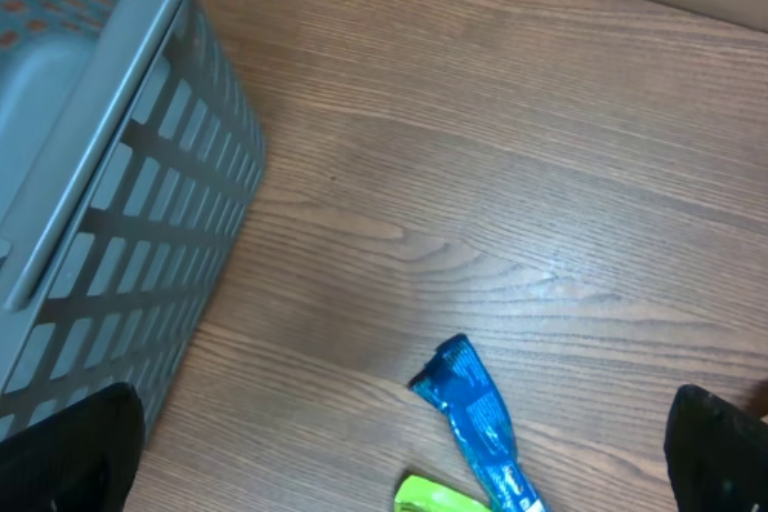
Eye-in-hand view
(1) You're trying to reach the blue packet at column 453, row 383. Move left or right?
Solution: Right, judging by the image.
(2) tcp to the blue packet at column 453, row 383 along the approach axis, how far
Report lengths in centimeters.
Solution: Something like 22.3 cm.
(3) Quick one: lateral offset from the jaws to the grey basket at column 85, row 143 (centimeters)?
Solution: Just about 8.9 cm left.
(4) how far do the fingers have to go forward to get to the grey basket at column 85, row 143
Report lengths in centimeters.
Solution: 6.9 cm along the approach axis.
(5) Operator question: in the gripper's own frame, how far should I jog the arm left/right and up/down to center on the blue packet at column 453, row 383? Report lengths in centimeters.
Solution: Move the gripper 4.4 cm right and 19.6 cm down.
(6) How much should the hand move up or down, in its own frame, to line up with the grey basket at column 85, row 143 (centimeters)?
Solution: The gripper's vertical error to the grey basket at column 85, row 143, expressed in its own frame, is 3.3 cm up.
